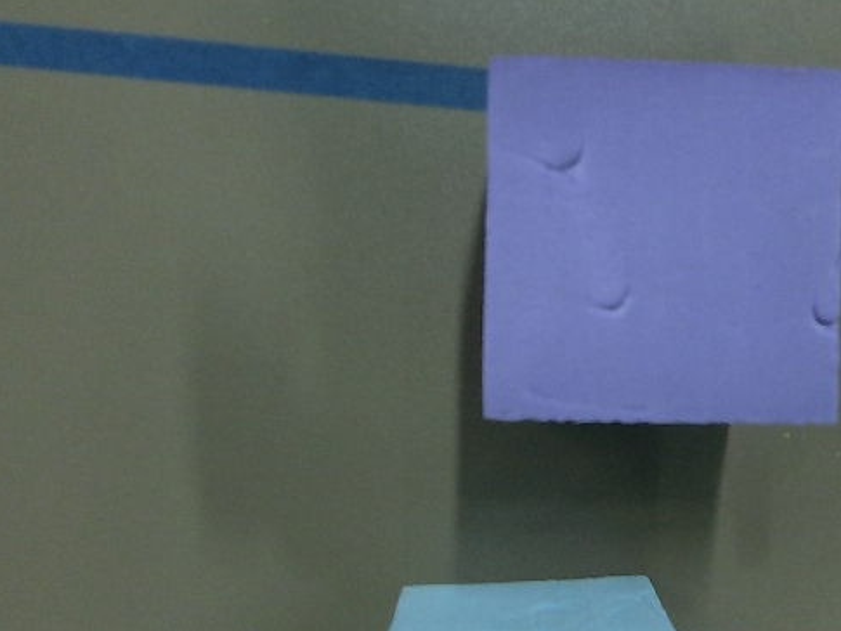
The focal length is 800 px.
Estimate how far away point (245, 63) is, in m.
0.22
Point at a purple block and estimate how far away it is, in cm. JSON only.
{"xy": [663, 290], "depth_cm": 16.0}
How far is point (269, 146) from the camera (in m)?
0.22
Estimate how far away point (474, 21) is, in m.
0.22
